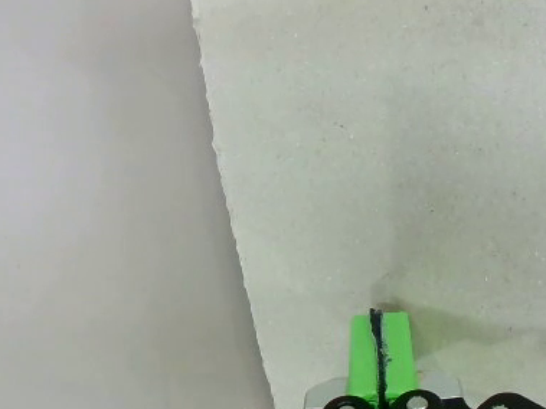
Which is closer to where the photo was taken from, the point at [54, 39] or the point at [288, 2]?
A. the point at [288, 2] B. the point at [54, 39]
A
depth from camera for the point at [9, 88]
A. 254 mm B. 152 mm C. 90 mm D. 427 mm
A
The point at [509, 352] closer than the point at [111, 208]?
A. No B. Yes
B
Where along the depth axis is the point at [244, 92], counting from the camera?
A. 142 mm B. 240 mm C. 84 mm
A
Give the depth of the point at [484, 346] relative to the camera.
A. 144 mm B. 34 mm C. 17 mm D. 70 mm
A
